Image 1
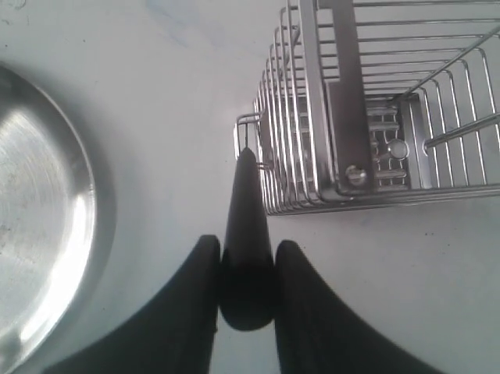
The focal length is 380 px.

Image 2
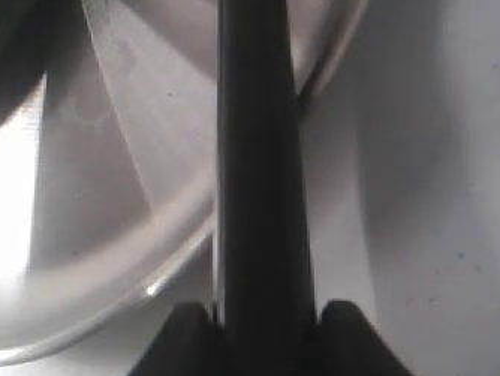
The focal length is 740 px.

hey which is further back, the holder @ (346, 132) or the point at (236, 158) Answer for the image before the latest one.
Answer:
point at (236, 158)
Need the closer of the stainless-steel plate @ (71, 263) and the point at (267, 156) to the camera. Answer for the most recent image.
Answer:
point at (267, 156)
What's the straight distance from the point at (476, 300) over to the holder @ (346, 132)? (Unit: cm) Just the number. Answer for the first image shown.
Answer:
28
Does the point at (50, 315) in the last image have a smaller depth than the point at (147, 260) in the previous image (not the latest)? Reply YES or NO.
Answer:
YES
